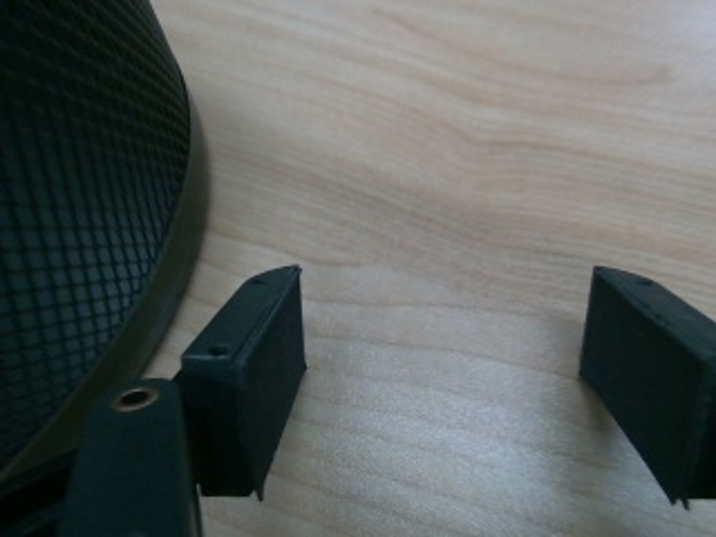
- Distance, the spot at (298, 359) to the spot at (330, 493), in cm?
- ~3.2 centimeters
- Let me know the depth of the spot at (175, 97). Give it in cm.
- ~10.6 centimeters
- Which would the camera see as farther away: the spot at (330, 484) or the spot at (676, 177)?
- the spot at (676, 177)
